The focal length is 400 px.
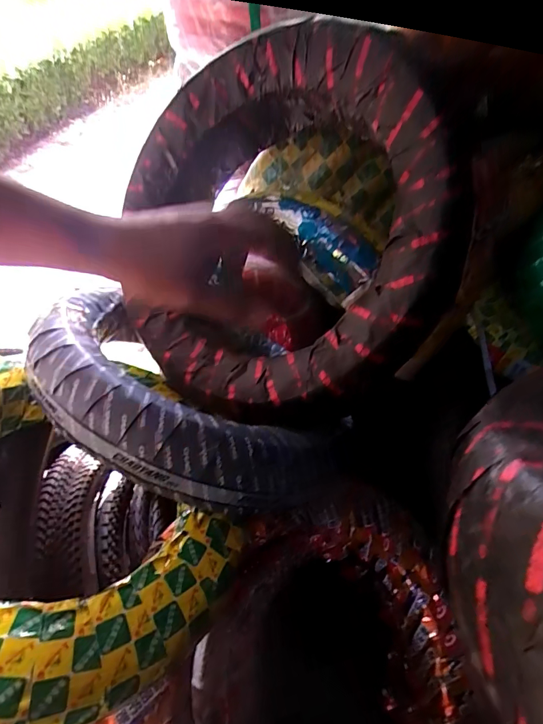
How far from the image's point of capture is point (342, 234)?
18.04 inches

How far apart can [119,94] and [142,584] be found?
8.571 ft

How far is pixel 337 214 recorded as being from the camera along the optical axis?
47.1 centimetres

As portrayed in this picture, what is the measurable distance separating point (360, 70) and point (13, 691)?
555 mm

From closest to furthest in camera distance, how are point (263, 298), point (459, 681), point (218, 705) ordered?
1. point (218, 705)
2. point (459, 681)
3. point (263, 298)

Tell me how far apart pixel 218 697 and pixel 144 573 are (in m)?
0.200

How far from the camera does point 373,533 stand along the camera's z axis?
0.528 meters

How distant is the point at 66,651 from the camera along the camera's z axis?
281mm

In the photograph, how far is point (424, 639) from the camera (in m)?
0.497

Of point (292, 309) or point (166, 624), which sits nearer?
point (166, 624)

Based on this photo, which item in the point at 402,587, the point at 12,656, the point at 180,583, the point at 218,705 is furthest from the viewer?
the point at 402,587

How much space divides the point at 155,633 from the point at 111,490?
31.9 centimetres

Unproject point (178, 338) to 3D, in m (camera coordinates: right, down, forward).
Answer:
(-0.113, -0.029, 0.488)

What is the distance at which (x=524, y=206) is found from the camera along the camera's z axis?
23.18 inches

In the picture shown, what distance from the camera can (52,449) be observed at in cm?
62.0

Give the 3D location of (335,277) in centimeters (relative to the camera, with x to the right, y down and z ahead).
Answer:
(7.7, -10.1, 48.5)

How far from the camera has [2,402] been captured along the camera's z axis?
1.430ft

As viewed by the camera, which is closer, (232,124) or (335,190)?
(232,124)

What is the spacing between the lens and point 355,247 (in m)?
0.458

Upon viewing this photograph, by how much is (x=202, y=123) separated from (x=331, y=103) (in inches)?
5.86

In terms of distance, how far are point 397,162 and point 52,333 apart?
1.211ft

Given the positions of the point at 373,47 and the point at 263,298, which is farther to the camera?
the point at 263,298

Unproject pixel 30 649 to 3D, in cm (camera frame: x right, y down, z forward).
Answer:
(-16.5, 19.6, 27.5)
